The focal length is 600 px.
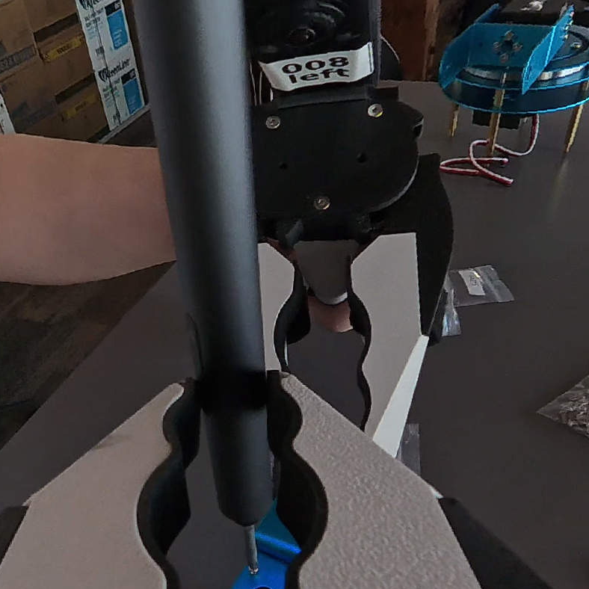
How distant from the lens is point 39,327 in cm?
215.2

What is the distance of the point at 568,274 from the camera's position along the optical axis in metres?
0.42

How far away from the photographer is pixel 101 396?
34.4 cm

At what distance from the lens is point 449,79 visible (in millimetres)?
480

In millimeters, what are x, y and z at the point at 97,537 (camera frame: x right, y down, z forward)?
(-29, 36, 80)

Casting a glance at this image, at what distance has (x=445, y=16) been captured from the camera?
4954 millimetres

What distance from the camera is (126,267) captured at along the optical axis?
15.35 inches

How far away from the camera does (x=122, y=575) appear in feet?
0.24

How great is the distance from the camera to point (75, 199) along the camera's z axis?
14.85 inches

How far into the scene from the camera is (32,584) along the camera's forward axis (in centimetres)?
7.1
